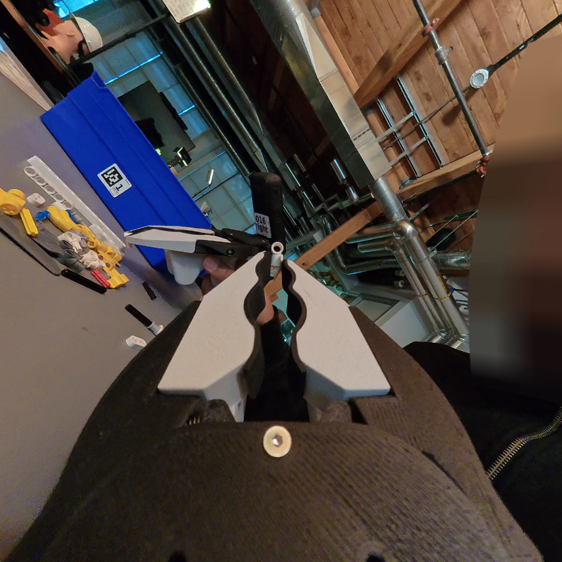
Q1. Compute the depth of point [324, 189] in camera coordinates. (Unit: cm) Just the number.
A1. 445.1

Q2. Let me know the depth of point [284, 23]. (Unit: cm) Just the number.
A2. 224.4

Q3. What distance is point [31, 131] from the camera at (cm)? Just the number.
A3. 27.0

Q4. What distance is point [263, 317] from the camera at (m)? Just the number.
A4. 0.319

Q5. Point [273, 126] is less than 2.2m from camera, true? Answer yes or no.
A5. No

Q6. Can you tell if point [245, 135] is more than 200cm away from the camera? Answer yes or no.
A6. Yes

